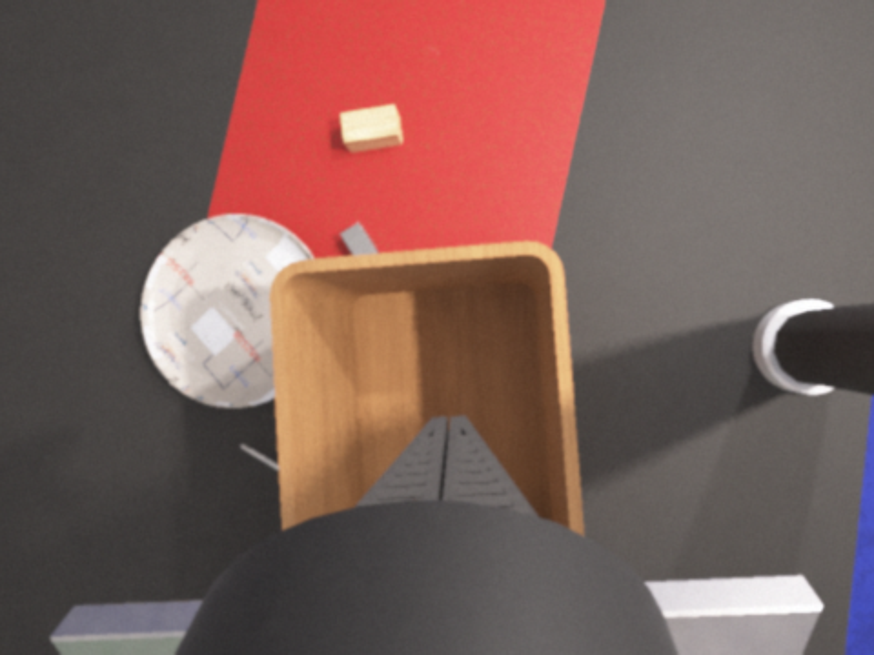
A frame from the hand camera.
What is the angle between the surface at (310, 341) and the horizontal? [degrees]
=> 90 deg
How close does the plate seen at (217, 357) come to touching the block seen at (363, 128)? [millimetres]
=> 107 mm
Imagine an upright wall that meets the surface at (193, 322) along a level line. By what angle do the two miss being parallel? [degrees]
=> 90 deg
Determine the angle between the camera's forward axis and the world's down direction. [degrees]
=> 8 deg
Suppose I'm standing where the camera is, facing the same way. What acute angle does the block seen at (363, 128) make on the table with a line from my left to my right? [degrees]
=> 7 deg
